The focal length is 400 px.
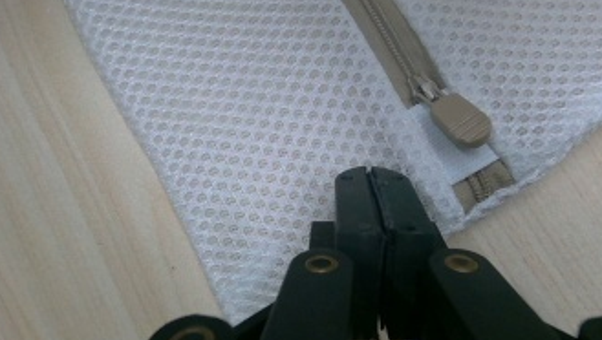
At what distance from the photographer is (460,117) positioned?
10.6cm

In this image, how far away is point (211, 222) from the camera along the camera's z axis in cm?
11.6

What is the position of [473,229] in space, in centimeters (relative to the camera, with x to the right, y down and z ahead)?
(4.8, 1.7, 10.7)

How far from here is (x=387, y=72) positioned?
11.5 cm

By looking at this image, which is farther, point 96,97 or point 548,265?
point 96,97

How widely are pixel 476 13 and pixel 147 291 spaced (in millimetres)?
126

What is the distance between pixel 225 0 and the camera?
0.416 feet

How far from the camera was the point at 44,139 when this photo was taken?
130 mm

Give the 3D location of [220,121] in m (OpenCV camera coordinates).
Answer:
(-0.024, -0.014, 0.121)

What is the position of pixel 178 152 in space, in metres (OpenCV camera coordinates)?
(-0.036, -0.005, 0.122)

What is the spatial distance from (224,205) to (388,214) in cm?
6.1

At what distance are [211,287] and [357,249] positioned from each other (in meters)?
0.066

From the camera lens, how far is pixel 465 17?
0.115 m

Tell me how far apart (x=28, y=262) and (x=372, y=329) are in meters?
0.109

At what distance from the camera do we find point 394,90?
0.113 metres

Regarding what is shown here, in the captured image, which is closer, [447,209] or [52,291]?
[447,209]

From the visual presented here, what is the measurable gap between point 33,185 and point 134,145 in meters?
0.034

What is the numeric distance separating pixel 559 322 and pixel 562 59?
0.074 meters

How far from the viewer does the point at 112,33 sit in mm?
131

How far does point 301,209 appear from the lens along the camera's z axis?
0.361 ft

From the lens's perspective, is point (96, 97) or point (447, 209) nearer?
point (447, 209)
